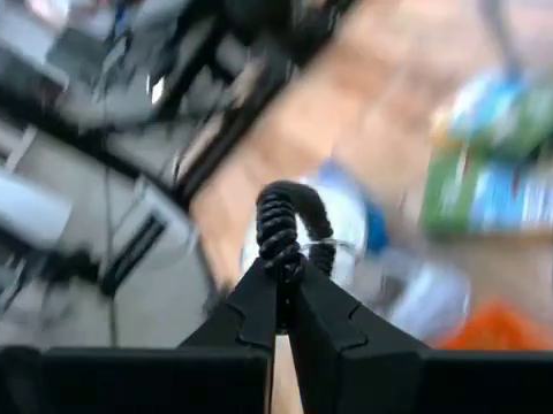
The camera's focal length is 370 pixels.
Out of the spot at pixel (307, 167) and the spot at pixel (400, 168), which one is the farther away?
the spot at pixel (307, 167)
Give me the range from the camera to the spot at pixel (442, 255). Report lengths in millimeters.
352 mm
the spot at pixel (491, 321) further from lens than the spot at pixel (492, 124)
no
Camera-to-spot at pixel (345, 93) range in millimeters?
552 mm
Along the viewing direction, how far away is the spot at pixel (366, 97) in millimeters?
517 mm
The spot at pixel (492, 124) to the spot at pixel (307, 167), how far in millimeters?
260 mm
